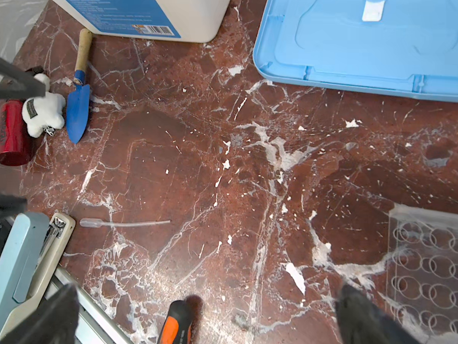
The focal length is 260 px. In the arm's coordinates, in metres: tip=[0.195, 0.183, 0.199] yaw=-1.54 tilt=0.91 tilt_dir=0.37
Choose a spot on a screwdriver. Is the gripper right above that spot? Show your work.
Screwdriver: pixel (174, 334)
Going straight down, the gripper lands at: (277, 269)
Gap right in the picture ≈ -0.101 m
Gap up in the picture ≈ -0.054 m
Picture right, in the arm's axes = (cos(yaw), sin(yaw)) = (cos(-1.54), sin(-1.54)) = (0.031, -1.000)
Picture up, in the arm's axes = (-sin(yaw), cos(yaw)) = (1.000, 0.031)
Move = gap right × picture right + gap up × picture up = -0.101 × (0.031, -1.000) + (-0.054) × (1.000, 0.031) = (-0.057, 0.099) m
New position = tip + move = (0.195, 0.183) + (-0.057, 0.099) = (0.138, 0.282) m
Distance to move = √((-0.057)² + 0.099²) = 0.114 m
Lined up (within 0.02 m)? 0.114 ≥ 0.02, so no
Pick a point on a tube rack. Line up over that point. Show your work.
Tube rack: pixel (457, 282)
Going straight down, the gripper lands at: (277, 269)
Gap right in the picture ≈ 0.141 m
Gap up in the picture ≈ -0.008 m
Picture right, in the arm's axes = (cos(yaw), sin(yaw)) = (cos(-1.54), sin(-1.54)) = (0.031, -1.000)
Picture up, in the arm's axes = (-sin(yaw), cos(yaw)) = (1.000, 0.031)
Move = gap right × picture right + gap up × picture up = 0.141 × (0.031, -1.000) + (-0.008) × (1.000, 0.031) = (-0.004, -0.141) m
New position = tip + move = (0.195, 0.183) + (-0.004, -0.141) = (0.191, 0.042) m
Distance to move = √((-0.004)² + (-0.141)²) = 0.141 m
Lined up already (within 0.02 m)? 0.141 ≥ 0.02, so no
